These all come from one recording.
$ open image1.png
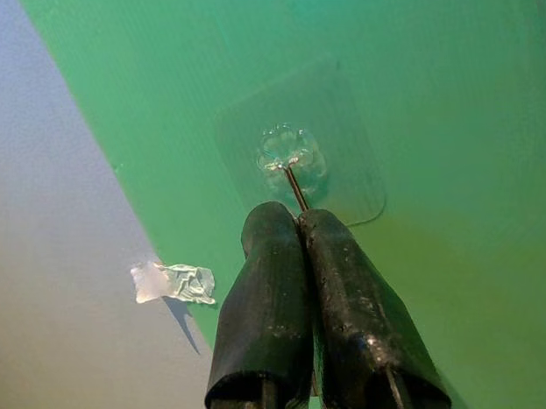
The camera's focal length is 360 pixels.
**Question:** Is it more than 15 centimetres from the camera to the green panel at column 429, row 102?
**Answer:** no

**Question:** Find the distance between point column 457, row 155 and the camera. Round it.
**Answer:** 11 centimetres

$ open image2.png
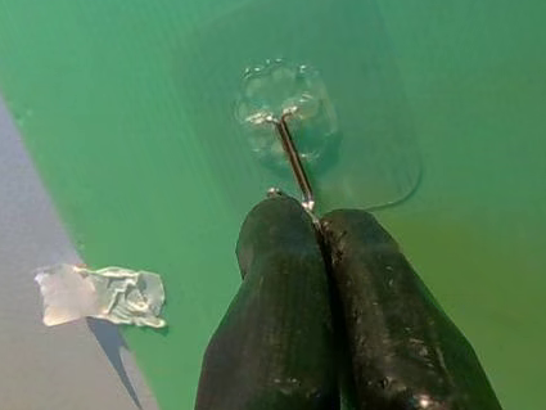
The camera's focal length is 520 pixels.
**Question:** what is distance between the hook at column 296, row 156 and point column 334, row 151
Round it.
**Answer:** 1 centimetre

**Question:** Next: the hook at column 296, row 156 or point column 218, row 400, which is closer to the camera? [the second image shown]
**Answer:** point column 218, row 400

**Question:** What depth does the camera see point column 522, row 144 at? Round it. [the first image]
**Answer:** 10 centimetres

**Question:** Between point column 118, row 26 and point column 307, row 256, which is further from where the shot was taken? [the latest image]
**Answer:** point column 118, row 26

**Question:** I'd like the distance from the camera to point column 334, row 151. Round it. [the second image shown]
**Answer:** 13 centimetres

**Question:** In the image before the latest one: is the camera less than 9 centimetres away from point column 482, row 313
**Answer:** no

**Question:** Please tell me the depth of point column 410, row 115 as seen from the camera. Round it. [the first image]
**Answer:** 11 centimetres

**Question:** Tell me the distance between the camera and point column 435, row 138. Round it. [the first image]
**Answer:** 11 centimetres

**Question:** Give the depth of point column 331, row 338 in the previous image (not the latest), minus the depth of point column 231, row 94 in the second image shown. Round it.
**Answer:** -8 centimetres

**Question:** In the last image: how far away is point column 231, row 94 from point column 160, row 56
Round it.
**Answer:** 2 centimetres

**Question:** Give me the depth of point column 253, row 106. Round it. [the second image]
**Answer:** 13 centimetres

